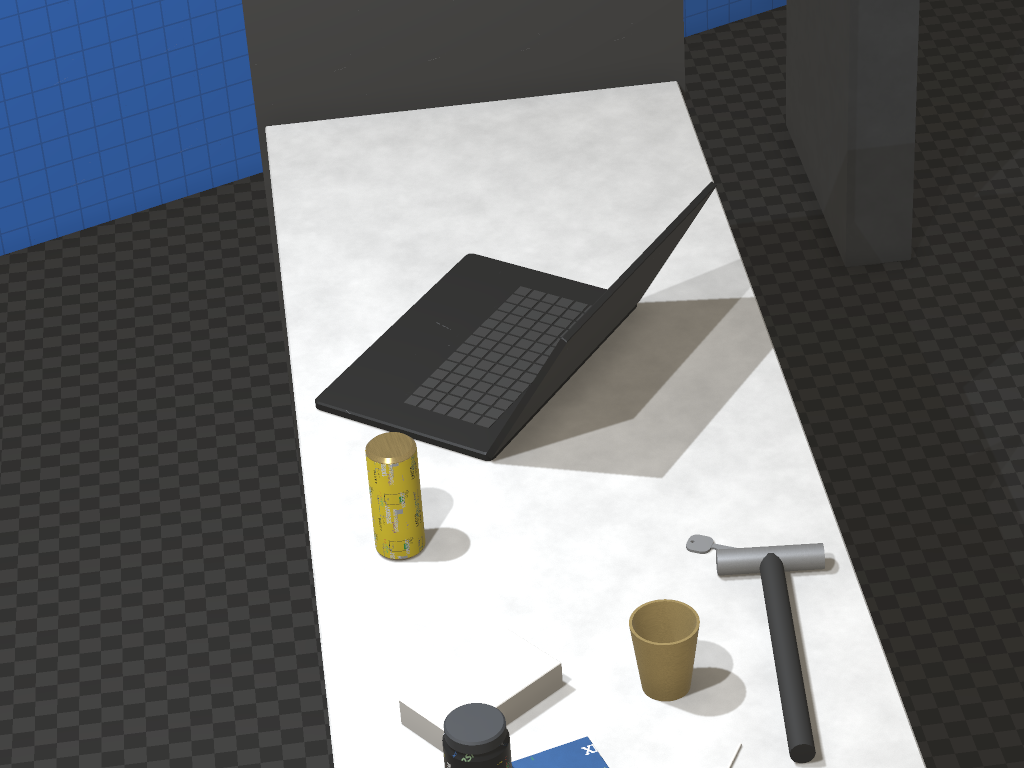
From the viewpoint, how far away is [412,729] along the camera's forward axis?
2702mm

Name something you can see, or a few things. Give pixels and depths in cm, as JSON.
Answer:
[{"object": "laptop", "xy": [490, 348], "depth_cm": 321.1}, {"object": "can", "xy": [395, 495], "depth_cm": 286.9}]

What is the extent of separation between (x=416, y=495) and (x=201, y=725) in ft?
4.350

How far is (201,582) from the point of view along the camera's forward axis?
14.353ft

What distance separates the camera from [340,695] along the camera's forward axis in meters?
2.754

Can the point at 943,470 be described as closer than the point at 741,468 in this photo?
No

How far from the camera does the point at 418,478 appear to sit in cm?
288.2

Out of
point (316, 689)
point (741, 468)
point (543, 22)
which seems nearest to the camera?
point (741, 468)

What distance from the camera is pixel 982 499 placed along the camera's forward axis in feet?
14.560

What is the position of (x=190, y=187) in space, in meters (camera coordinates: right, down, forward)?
(-0.615, -0.376, 5.332)

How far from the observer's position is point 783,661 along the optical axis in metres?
2.722

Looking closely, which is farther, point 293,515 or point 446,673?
point 293,515

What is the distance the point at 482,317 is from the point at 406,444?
1.421ft

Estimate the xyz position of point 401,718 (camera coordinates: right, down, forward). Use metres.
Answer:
(-0.107, 0.325, 2.709)

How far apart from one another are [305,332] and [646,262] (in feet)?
1.525

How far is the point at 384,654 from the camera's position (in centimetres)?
280.1

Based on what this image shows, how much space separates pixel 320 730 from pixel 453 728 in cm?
161.9

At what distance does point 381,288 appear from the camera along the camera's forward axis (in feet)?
10.995
